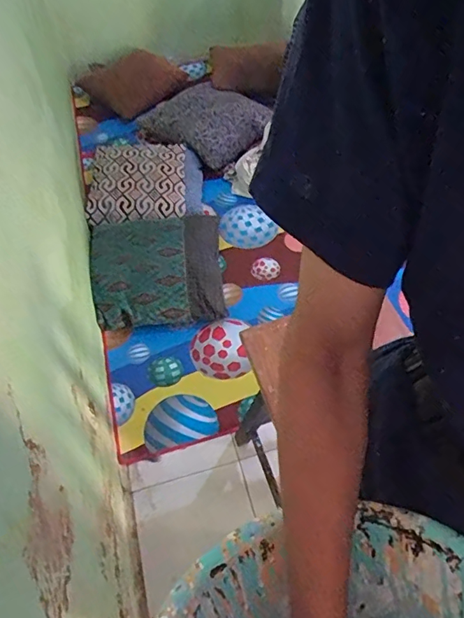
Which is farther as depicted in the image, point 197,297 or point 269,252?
point 269,252

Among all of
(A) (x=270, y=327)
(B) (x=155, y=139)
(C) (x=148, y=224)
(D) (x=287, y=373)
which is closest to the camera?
(D) (x=287, y=373)

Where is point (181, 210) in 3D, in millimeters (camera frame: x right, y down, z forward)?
(-183, -357, 1741)

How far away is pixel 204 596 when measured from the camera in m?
0.384

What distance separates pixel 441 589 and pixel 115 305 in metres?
1.267

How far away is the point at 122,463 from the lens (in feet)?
4.289

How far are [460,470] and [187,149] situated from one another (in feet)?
5.505

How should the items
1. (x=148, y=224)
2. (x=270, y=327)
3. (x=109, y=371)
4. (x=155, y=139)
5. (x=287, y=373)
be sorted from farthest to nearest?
(x=155, y=139) → (x=148, y=224) → (x=109, y=371) → (x=270, y=327) → (x=287, y=373)

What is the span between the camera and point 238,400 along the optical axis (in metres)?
1.404

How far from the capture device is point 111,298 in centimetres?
151.1

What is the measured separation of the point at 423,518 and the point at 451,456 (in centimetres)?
5.7

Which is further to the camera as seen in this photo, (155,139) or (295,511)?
(155,139)

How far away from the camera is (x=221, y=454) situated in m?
1.332

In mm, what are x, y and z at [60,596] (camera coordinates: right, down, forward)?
(-251, 421, 717)

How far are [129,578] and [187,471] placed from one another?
0.290 meters

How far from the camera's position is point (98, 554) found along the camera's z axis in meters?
0.958

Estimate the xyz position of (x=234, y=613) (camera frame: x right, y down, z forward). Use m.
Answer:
(0.002, 0.254, 0.407)

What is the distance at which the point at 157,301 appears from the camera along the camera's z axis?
58.87 inches

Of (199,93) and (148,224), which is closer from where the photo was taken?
(148,224)

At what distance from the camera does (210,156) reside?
1878mm

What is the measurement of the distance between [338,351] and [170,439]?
1092 millimetres

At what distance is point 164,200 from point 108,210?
21.4cm

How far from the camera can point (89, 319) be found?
147.9cm
